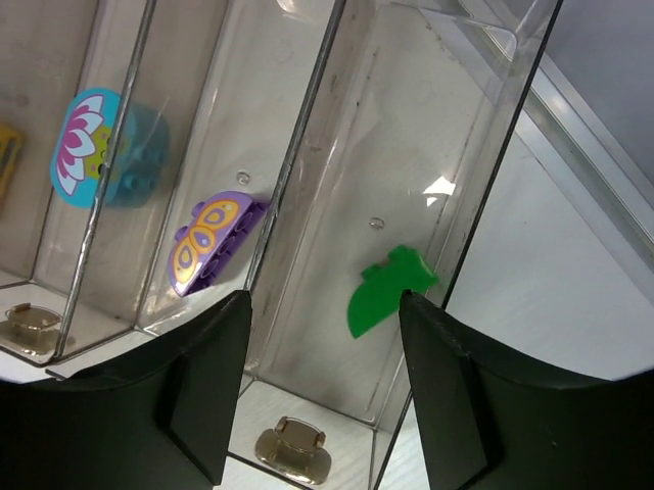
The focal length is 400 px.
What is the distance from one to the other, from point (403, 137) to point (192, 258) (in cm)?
12.5

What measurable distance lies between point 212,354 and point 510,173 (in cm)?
17.3

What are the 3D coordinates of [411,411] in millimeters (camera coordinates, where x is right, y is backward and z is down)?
(48, -220, 93)

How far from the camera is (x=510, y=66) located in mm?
200

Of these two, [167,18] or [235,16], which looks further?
[235,16]

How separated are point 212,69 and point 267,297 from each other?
133 mm

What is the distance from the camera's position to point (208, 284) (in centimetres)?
23.1

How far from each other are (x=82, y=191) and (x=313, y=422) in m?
0.174

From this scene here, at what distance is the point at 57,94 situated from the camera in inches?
9.07

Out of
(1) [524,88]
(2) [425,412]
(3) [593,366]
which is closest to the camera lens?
(2) [425,412]

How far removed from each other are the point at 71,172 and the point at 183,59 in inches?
3.28

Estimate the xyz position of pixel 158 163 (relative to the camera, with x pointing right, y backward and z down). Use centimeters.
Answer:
(-9.0, -22.0, -4.4)

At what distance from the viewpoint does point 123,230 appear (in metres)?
0.205

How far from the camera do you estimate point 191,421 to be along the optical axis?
0.088 meters

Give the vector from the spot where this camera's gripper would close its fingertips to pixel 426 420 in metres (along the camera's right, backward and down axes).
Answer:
(0.028, 0.039, 0.028)

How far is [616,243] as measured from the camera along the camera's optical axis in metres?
0.203

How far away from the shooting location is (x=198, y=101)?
0.757 ft

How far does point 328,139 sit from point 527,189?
0.106 metres

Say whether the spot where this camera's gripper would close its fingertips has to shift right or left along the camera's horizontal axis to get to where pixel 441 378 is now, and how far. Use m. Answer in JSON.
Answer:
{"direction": "right", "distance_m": 0.028}

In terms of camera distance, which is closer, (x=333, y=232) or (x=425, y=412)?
(x=425, y=412)

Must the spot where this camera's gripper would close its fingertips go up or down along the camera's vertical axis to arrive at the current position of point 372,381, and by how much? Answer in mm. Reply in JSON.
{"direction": "down", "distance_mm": 56}

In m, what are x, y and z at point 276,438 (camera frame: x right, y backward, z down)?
(-0.023, -0.194, 0.095)

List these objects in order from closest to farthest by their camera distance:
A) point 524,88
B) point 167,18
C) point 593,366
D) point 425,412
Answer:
point 425,412, point 524,88, point 167,18, point 593,366

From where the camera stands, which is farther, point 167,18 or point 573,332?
point 573,332

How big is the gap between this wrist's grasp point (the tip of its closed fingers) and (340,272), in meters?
0.074

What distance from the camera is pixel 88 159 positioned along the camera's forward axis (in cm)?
20.7

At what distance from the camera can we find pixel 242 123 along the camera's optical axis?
227 millimetres
